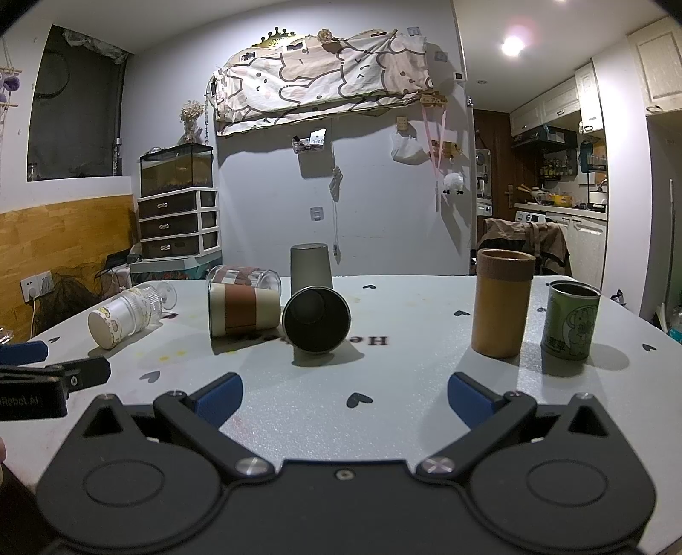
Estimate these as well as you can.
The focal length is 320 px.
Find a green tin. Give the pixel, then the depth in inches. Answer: (571, 320), 11.5 in
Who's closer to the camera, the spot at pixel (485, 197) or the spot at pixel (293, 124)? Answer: spot at pixel (293, 124)
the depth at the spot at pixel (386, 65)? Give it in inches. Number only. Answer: 39.5
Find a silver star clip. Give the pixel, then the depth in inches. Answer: Silver star clip not found.
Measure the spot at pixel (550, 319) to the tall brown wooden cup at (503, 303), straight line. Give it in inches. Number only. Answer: 3.1
